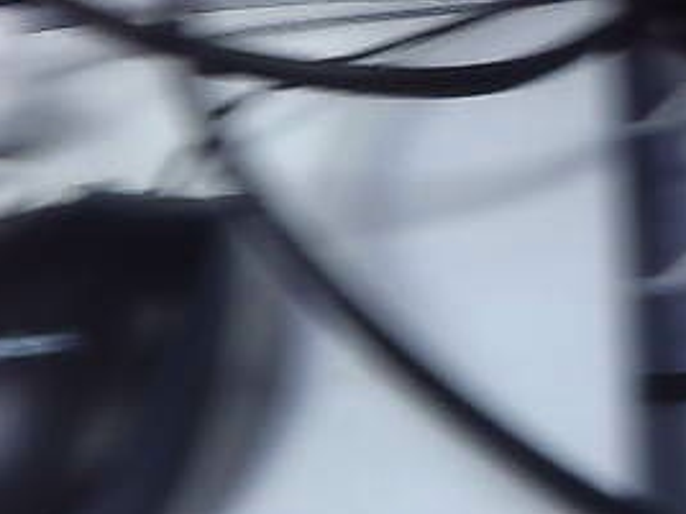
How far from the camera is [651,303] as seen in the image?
12.95 inches

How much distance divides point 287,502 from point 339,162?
120 mm

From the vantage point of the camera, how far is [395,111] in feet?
1.06

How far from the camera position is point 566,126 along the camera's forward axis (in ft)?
1.00

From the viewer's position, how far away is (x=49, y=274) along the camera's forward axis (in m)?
0.21

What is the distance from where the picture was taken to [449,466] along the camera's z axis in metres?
0.21

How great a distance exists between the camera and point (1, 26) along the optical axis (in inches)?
12.39

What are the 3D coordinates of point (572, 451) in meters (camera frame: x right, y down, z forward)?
(0.041, 0.035, 0.205)

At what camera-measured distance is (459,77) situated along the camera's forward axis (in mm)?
263

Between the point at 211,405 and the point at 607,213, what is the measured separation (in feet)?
0.35

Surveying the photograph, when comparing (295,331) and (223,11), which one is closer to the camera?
(295,331)

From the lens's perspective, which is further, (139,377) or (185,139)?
(185,139)

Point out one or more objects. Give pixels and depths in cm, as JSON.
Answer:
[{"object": "mouse", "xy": [44, 392], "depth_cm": 19.1}]

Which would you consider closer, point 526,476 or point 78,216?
point 526,476

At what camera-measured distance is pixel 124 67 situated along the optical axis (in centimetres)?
37.0

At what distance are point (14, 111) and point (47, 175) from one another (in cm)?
1.9

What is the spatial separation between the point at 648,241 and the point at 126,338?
0.20 metres

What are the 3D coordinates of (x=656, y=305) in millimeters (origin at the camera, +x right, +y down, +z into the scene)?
(90, 14, 328)
